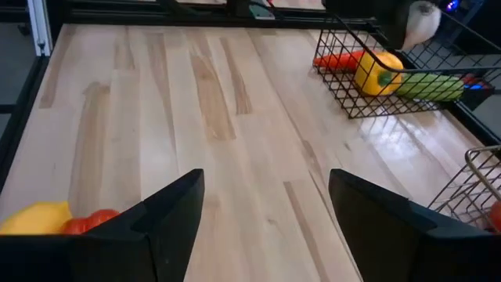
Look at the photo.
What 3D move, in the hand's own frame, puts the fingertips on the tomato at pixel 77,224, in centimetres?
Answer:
15.7 centimeters to the left, then 8.7 centimeters down, then 8.1 centimeters forward
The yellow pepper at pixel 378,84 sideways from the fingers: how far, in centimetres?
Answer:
22.4 centimeters to the right
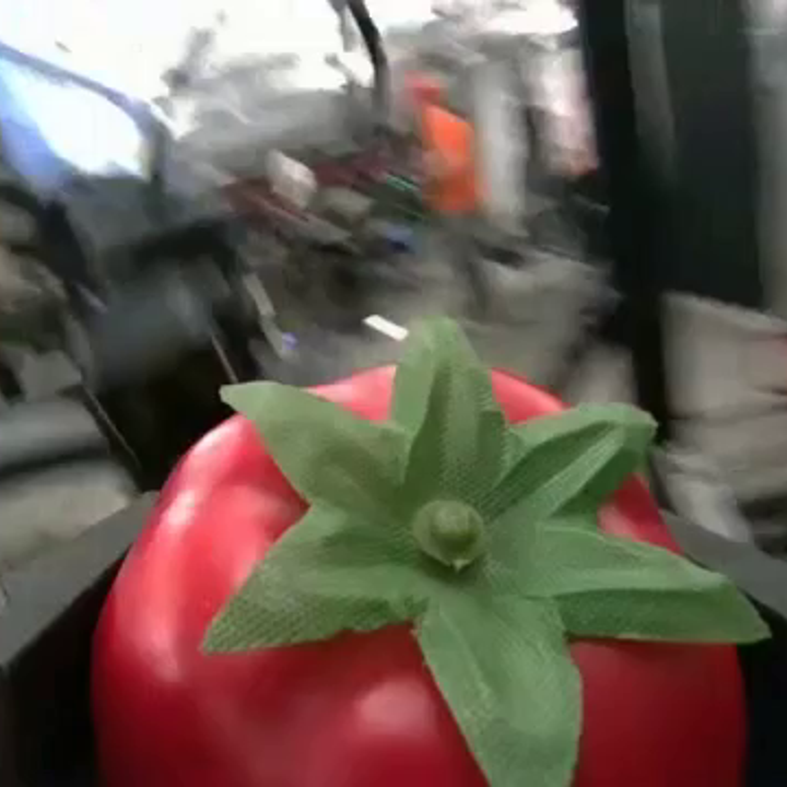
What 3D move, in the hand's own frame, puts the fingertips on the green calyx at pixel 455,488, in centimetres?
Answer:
0.4 centimeters to the right, then 2.2 centimeters up, then 3.1 centimeters back
